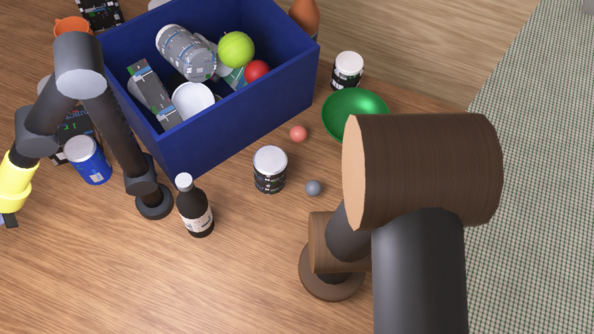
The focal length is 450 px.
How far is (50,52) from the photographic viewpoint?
3.936ft

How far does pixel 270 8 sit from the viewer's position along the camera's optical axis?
3.414 ft

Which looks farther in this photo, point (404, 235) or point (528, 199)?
point (528, 199)

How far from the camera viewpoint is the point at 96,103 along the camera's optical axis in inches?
25.09

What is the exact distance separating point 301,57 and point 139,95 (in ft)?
1.301

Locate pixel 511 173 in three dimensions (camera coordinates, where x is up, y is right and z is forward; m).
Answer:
(-0.031, 0.954, 2.008)

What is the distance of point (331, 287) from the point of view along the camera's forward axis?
3.024 ft

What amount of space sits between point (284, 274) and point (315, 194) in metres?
0.192

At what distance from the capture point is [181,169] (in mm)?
979

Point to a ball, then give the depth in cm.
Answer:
(298, 133), 108.1 cm

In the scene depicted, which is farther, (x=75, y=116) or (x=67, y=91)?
(x=75, y=116)

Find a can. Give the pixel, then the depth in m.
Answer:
[88, 160], 0.936 m

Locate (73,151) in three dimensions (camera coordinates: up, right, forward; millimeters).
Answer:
(32, -461, 933)

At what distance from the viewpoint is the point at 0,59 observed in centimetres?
117.9

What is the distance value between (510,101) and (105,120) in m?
2.032

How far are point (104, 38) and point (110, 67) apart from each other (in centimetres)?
8.4

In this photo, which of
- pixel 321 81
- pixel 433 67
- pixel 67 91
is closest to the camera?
pixel 67 91

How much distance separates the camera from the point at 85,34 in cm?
59.4

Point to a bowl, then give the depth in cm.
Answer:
[191,99], 101.6 cm

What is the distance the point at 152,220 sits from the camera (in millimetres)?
997
